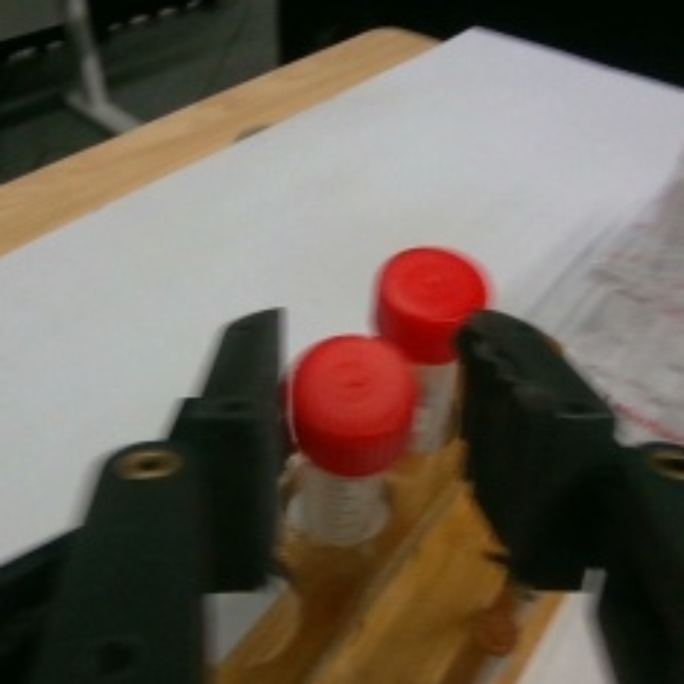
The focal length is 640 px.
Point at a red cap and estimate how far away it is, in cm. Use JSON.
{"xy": [352, 378], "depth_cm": 9.0}
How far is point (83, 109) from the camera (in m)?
1.71
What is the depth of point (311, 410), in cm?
8.7
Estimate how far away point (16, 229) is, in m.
0.38
